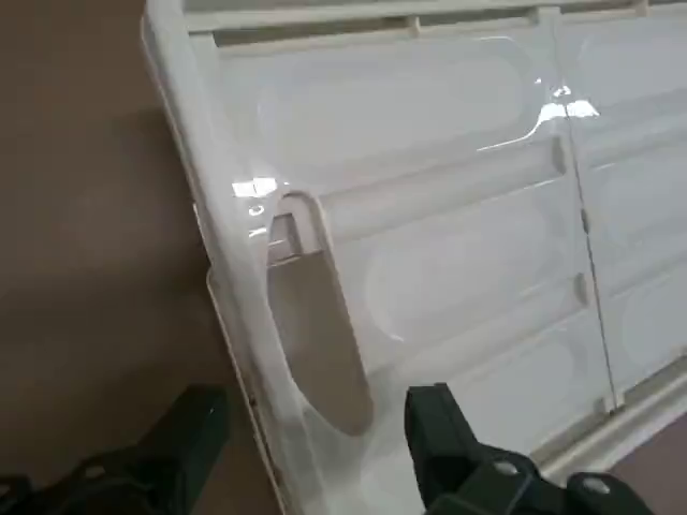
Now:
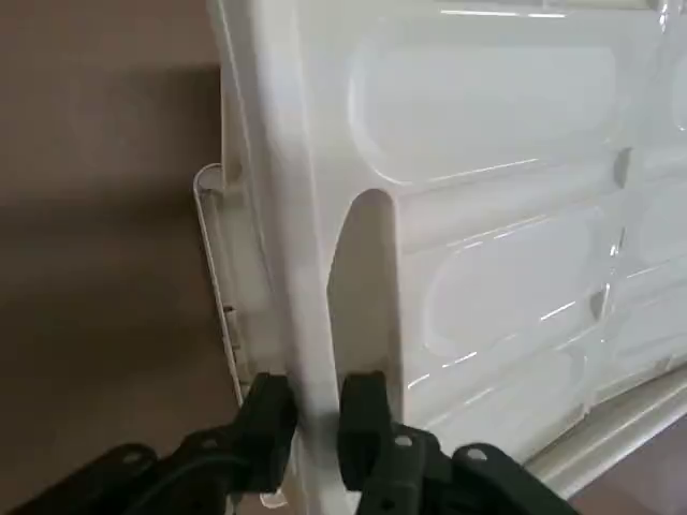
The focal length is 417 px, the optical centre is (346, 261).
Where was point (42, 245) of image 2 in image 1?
[61, 363]
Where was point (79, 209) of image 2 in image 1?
[96, 322]
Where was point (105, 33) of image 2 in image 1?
[110, 151]
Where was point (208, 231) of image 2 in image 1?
[226, 324]
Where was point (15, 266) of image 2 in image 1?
[36, 390]
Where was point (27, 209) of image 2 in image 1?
[45, 330]
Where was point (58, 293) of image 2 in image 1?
[80, 411]
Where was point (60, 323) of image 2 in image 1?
[84, 442]
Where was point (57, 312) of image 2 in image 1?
[80, 431]
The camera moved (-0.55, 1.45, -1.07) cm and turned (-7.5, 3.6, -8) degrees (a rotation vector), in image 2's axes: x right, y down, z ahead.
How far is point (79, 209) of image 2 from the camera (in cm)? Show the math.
In image 1: (96, 322)
Lens distortion: small
With the camera's turn undone = (96, 322) rotated by (7.5, -3.6, 8) degrees = (58, 230)
Shift in x = 58 - 79 = -21 px
Pixels from centre = 58 - 346 = -288 px
Depth = (focal length * move right - pixels from centre * move ahead) / shift = (417 * (-0.55) - (-288) * (-1.07)) / (-21) = (-229.35 - 308.16) / (-21) = -537.51 / (-21) = 25.6 cm
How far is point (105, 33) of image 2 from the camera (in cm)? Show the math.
In image 1: (110, 151)
Lens distortion: small
With the camera's turn undone = (110, 151) rotated by (7.5, -3.6, 8) degrees = (84, 47)
Shift in x = 84 - 105 = -21 px
Pixels from centre = 84 - 346 = -262 px
Depth = (focal length * move right - pixels from centre * move ahead) / shift = (417 * (-0.55) - (-262) * (-1.07)) / (-21) = (-229.35 - 280.34) / (-21) = -509.69 / (-21) = 24.3 cm
